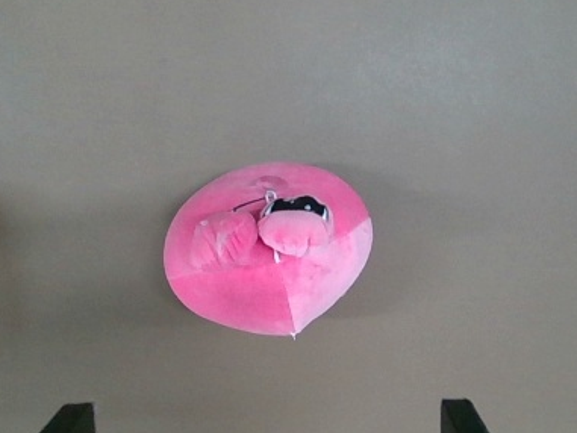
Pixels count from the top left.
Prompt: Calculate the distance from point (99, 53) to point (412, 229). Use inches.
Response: roughly 14.4 in

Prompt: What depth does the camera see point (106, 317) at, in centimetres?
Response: roughly 63.4 cm

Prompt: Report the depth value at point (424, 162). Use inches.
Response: roughly 23.2 in

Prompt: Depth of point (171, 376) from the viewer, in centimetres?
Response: roughly 64.1 cm

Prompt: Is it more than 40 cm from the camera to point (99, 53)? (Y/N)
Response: Y

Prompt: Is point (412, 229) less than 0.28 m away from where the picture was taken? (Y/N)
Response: N

